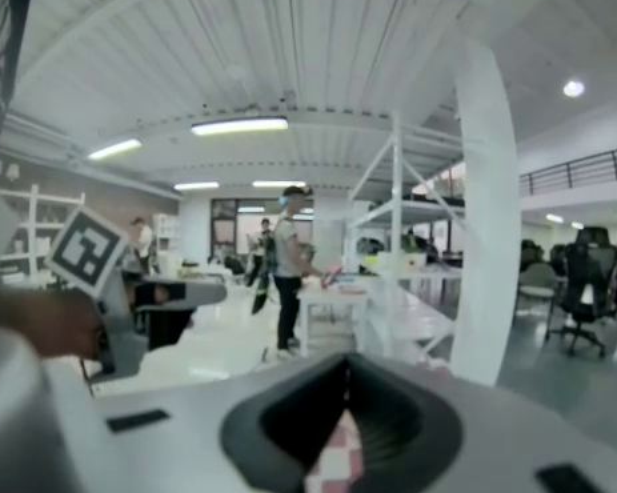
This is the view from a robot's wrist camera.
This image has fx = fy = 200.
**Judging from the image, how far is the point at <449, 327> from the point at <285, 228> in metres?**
Straight line: 1.48 meters.

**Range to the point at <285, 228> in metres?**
The point at <285, 228> sits about 1.74 meters away.

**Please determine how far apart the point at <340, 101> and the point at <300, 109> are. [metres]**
approx 0.53 meters

